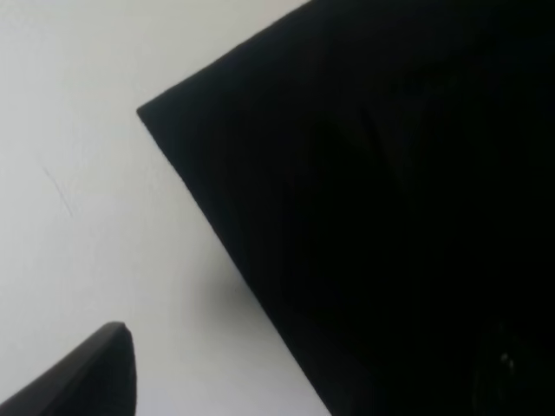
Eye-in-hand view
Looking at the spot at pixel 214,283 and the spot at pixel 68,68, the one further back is the spot at pixel 214,283.
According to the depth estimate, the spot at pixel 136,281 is 6.0 in from the camera.
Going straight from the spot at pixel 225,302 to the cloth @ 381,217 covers 2.1 in.
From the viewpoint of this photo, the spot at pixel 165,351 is 6.2 in away.
